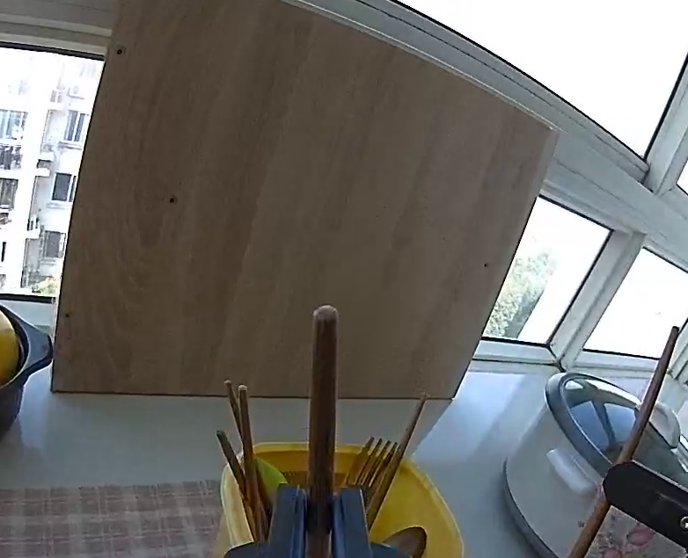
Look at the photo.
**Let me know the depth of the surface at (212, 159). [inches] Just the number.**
18.8

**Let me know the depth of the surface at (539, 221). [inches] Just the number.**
35.7

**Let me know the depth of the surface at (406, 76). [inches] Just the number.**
21.3

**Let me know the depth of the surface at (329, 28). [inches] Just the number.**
18.9

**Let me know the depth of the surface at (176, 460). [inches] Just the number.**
18.4

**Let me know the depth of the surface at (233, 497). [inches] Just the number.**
10.8

